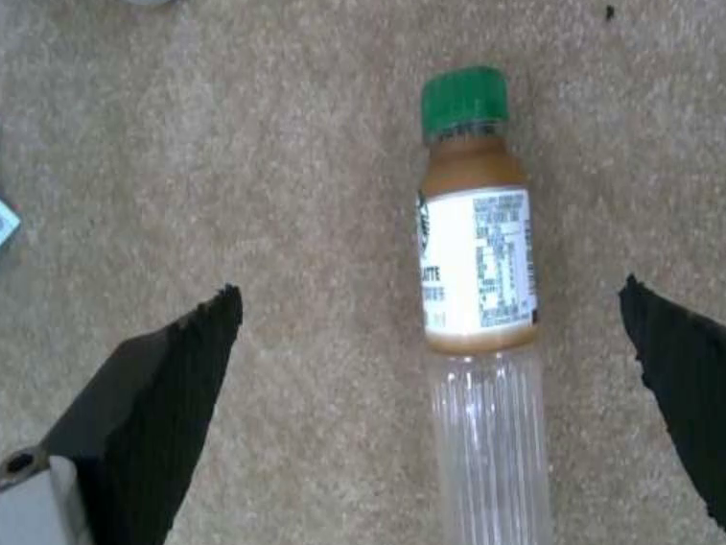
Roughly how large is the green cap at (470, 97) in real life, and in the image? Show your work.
Real size ≈ 4.0 cm
Opposite edges: (421, 109), (505, 89)
Size in pixels = √((505 − 421)² + (109 − 89)²) = 86 px
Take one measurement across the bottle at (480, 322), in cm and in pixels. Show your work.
Real size ≈ 5.3 cm
Opposite edges: (425, 326), (537, 318)
Size in pixels = √((537 − 425)² + (326 − 318)²) = 112 px
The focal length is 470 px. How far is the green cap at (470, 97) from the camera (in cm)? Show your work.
Distance from the camera = focal length × real size ÷ size in pixels = 470 × 4.0 ÷ 86 = 21.9 cm
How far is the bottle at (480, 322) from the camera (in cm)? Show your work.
Distance from the camera = focal length × real size ÷ size in pixels = 470 × 5.3 ÷ 112 = 22.2 cm
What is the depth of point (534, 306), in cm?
22.4
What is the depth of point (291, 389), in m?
0.277
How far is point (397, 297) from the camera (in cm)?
25.8
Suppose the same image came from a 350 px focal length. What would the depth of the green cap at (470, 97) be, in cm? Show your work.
Distance from the camera = focal length × real size ÷ size in pixels = 350 × 4.0 ÷ 86 = 16.3 cm
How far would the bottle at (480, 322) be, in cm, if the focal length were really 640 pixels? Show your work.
Distance from the camera = focal length × real size ÷ size in pixels = 640 × 5.3 ÷ 112 = 30.3 cm
